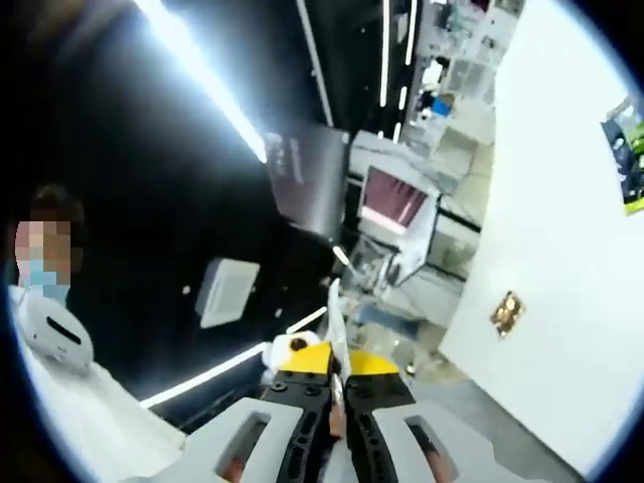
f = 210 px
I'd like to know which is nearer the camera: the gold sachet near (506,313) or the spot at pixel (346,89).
The gold sachet near (506,313)
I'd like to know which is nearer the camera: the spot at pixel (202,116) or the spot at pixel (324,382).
The spot at pixel (324,382)
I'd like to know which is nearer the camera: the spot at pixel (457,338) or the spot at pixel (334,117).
The spot at pixel (457,338)
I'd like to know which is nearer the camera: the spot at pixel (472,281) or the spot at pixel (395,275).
The spot at pixel (472,281)
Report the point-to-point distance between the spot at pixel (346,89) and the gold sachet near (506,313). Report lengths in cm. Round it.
Around 422cm
